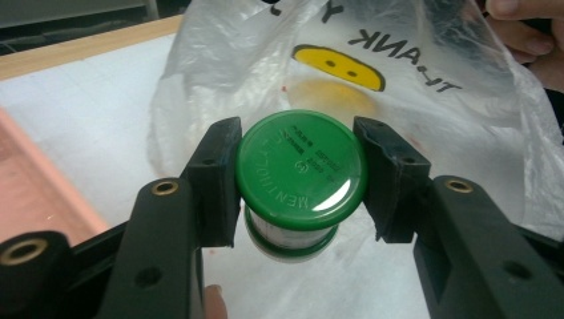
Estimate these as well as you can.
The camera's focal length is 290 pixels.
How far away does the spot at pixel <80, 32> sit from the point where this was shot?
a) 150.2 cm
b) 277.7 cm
a
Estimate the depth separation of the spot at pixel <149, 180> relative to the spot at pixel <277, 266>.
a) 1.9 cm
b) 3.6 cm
b
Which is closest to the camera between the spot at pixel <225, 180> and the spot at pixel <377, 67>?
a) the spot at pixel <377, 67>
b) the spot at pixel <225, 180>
b
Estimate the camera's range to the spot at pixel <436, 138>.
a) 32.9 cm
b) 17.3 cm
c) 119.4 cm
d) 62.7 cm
a
